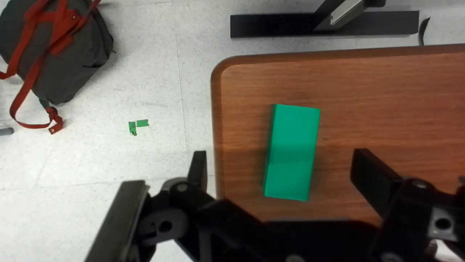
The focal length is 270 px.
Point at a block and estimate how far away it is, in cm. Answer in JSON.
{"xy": [292, 153], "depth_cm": 16.7}
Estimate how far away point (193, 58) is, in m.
0.920
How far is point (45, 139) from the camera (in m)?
0.990
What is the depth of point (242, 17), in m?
0.872
